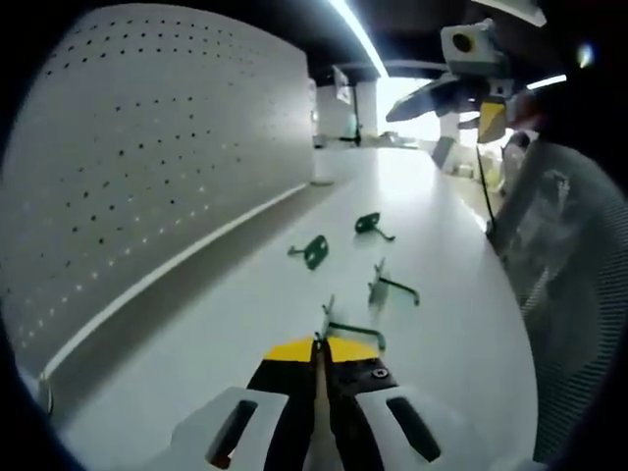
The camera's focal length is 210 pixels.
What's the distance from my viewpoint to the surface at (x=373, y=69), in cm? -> Approximately 371.8 cm.
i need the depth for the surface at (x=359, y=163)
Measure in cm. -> Approximately 82.9 cm.
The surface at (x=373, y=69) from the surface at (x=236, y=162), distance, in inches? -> Approximately 217.7 in.
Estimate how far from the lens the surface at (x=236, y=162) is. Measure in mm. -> Approximately 292 mm.
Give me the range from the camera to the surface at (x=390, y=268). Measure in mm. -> Approximately 194 mm.
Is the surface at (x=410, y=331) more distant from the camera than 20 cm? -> No.
